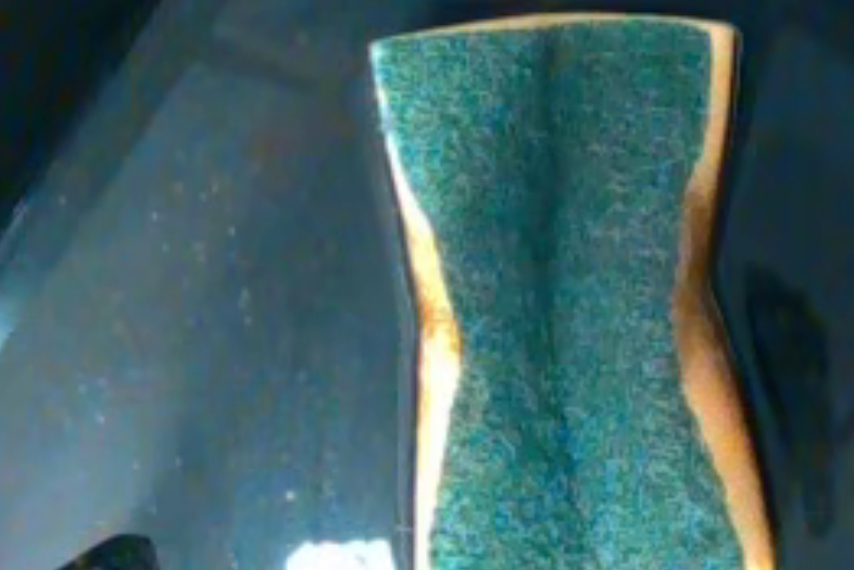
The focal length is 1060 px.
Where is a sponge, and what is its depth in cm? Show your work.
Location: (575, 320)
Edge pixels: (411, 330), (717, 312)
Apparent size = √((717 − 411)² + (330 − 312)²) = 307 px
Physical size ≈ 4.5 cm
Distance from the camera = focal length × physical size / apparent size = 1060 × 4.5 / 307 = 15.5 cm
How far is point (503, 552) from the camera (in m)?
0.153
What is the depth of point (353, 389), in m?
0.186
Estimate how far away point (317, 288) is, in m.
0.186
